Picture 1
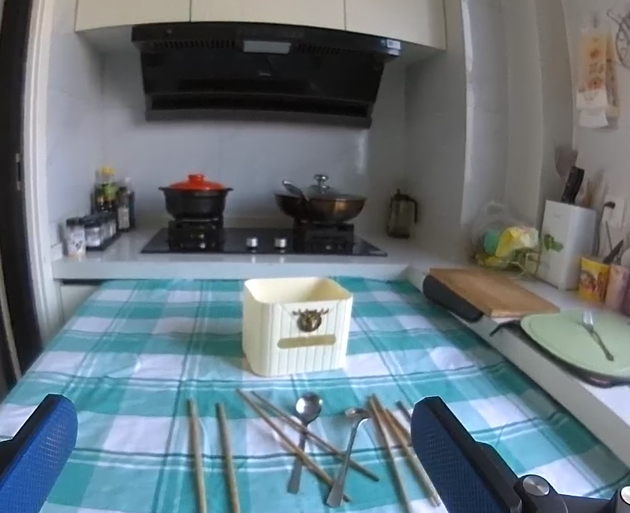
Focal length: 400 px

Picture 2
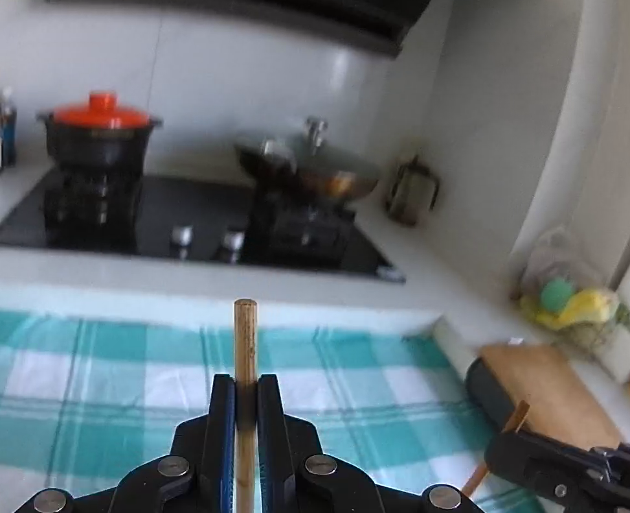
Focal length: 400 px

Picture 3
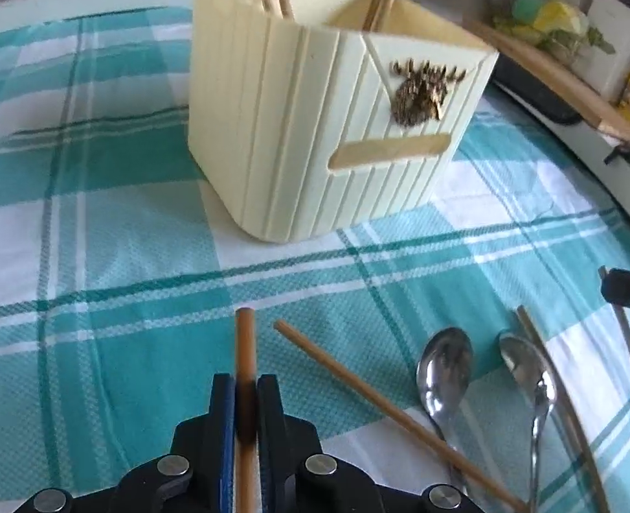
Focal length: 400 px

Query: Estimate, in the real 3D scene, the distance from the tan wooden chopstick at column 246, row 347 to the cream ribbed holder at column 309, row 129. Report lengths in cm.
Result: Just about 9.9 centimetres.
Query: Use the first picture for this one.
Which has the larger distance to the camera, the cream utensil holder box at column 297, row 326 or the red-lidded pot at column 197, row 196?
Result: Farther: the red-lidded pot
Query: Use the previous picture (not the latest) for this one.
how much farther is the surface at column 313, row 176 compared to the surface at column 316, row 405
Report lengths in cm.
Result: Something like 19.8 centimetres.
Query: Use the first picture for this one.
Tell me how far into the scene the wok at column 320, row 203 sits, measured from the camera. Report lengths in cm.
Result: Close to 124.0 centimetres.
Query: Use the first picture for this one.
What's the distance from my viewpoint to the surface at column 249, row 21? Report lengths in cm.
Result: Maybe 108.4 centimetres.
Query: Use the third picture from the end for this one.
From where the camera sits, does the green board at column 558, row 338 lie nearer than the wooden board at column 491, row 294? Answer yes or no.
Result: Yes.
